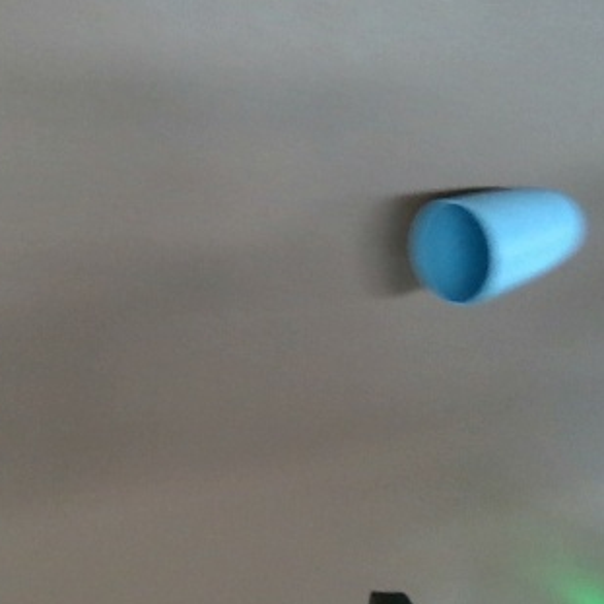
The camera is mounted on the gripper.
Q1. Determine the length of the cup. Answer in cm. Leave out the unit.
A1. 13.2

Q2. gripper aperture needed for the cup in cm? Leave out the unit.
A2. 7.6

